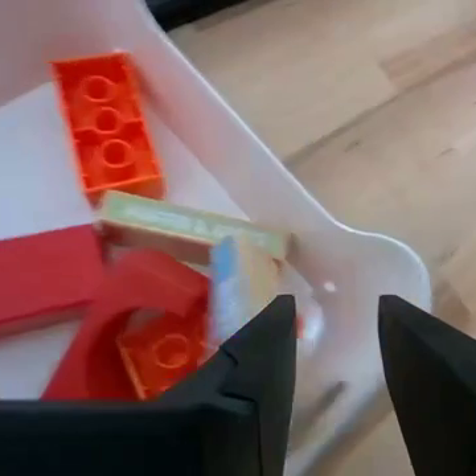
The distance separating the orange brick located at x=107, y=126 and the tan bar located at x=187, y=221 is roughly 2.4 in.
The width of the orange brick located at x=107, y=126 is 1.2 in.
